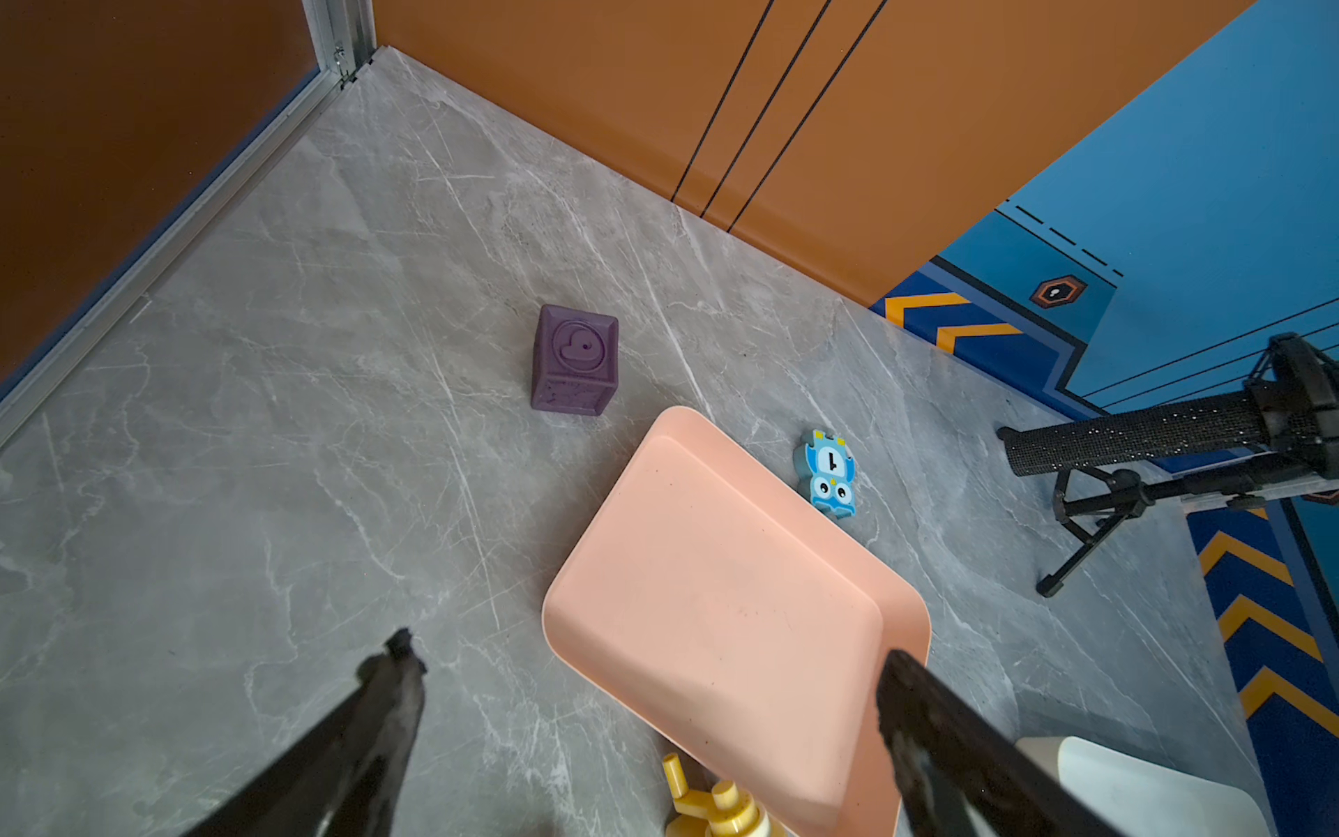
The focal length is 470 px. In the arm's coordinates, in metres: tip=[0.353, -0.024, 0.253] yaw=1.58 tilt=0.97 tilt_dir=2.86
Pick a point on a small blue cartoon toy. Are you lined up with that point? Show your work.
Small blue cartoon toy: pixel (825, 463)
Spot straight below the gripper: (514, 659)
Offset right in the image ≈ 0.248 m
Offset up in the image ≈ 0.143 m
Image right, in the arm's axes = (cos(yaw), sin(yaw)) = (cos(1.58), sin(1.58)) = (-0.009, 1.000)
Image up, in the arm's axes = (-sin(yaw), cos(yaw)) = (-1.000, -0.009)
Move = offset right × image right + offset up × image up = 0.248 × (-0.009, 1.000) + 0.143 × (-1.000, -0.009) = (-0.145, 0.247) m
Target = tip + move = (0.353, -0.024) + (-0.145, 0.247) = (0.208, 0.223) m
Length of the move = √((-0.145)² + 0.247²) = 0.286 m
Lined up (within 0.02 m)? 0.286 ≥ 0.02, so no
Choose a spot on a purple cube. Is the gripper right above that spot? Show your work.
Purple cube: pixel (574, 381)
Spot straight below the gripper: (514, 659)
Offset right in the image ≈ 0.015 m
Offset up in the image ≈ 0.161 m
Image right, in the arm's axes = (cos(yaw), sin(yaw)) = (cos(1.58), sin(1.58)) = (-0.009, 1.000)
Image up, in the arm's axes = (-sin(yaw), cos(yaw)) = (-1.000, -0.009)
Move = offset right × image right + offset up × image up = 0.015 × (-0.009, 1.000) + 0.161 × (-1.000, -0.009) = (-0.161, 0.014) m
Target = tip + move = (0.353, -0.024) + (-0.161, 0.014) = (0.192, -0.010) m
Length of the move = √((-0.161)² + 0.014²) = 0.162 m
Lined up (within 0.02 m)? 0.162 ≥ 0.02, so no
